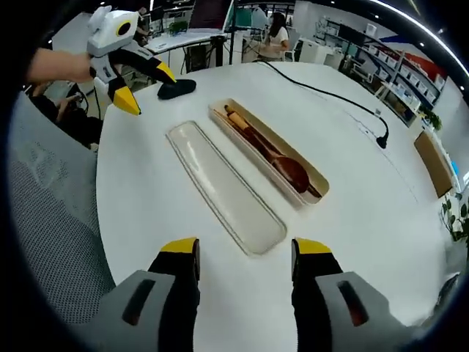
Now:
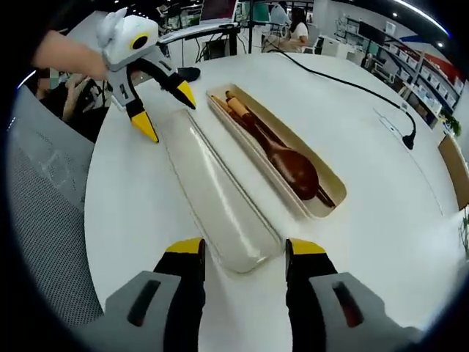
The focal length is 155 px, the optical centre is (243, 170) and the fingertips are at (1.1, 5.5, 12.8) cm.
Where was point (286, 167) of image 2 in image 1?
[284, 170]
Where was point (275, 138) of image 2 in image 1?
[272, 148]
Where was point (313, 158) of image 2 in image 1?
[303, 162]
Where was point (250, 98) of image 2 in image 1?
[248, 113]
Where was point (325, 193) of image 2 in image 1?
[313, 187]
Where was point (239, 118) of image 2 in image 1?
[241, 130]
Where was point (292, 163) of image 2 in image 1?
[287, 166]
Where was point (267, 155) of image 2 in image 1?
[267, 160]
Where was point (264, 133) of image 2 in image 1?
[263, 143]
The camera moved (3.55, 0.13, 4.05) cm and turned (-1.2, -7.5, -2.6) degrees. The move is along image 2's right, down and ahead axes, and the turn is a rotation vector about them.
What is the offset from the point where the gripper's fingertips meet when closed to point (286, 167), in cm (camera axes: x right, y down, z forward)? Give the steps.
In image 1: (284, 170)
Lens distortion: small
With the camera's turn undone = (284, 170) rotated by (1.2, 7.5, 2.6) degrees = (307, 169)
Disparity in x = 307 - 286 = 21 px
Pixels from centre = 307 - 243 = 64 px
Depth = (focal length * move right - pixels from centre * move ahead) / disparity = (155 * 3.55 - 64 * 4.05) / 21 = (550.25 - 259.2) / 21 = 291.05 / 21 = 13.9 cm
Right of the camera = (x - centre x) * depth / focal length = (286 - 243) * 13.9 / 155 = 3.9 cm
Down from the camera = (y - centre y) * depth / focal length = (167 - 170) * 13.9 / 155 = -0.3 cm
Offset = (right, down, depth) - fingertips = (3.9, -0.3, 13.9) - (1.1, 5.5, 12.8) = (2.8, -5.8, 1.1) cm
Between the fingers? no
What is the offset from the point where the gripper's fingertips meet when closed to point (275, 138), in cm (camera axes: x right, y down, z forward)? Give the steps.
In image 1: (272, 148)
Lens distortion: small
With the camera's turn undone = (272, 148) rotated by (1.2, 7.5, 2.6) degrees = (295, 146)
Disparity in x = 295 - 275 = 20 px
Pixels from centre = 295 - 243 = 52 px
Depth = (focal length * move right - pixels from centre * move ahead) / disparity = (155 * 3.55 - 52 * 4.05) / 20 = (550.25 - 210.6) / 20 = 339.65 / 20 = 17.0 cm
Right of the camera ≈ 3.7 cm
Down from the camera ≈ -3.6 cm
Offset = (right, down, depth) - fingertips = (3.7, -3.6, 17.0) - (1.1, 5.5, 12.8) = (2.6, -9.1, 4.2) cm
Between the fingers? no
